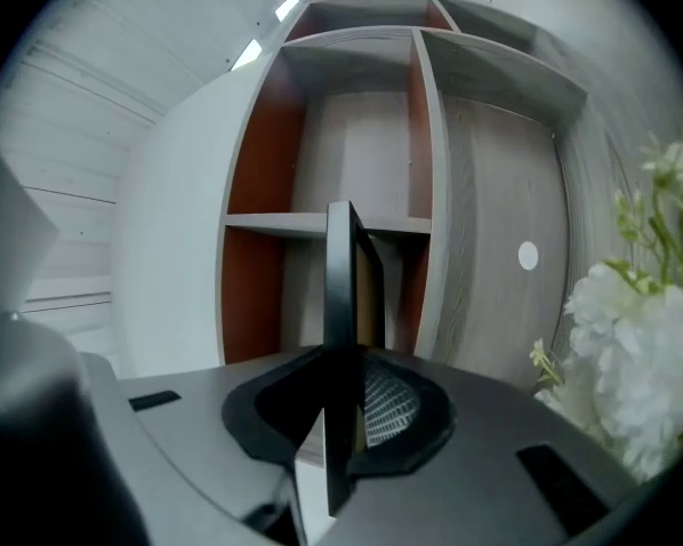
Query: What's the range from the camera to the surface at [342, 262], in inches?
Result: roughly 4.2 in
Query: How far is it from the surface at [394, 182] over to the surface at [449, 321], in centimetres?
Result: roughly 23.8 cm
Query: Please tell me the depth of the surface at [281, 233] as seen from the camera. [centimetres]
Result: roughly 22.1 cm
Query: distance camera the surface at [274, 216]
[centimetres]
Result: roughly 15.2 cm
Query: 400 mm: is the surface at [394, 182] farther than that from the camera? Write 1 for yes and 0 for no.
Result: 0
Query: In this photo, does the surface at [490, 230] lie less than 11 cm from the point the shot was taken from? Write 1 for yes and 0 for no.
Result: 0
